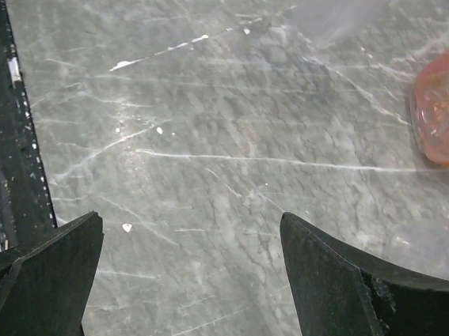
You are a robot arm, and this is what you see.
Q1. Am I to the right of the orange bottle, meaning I should slide left?
A1. No.

Q2. Along the line the hand is pointing, how far ahead of the fingertips does the orange bottle lie? Report lengths in inches. Tell me briefly.
A2. Something like 6.3 in.

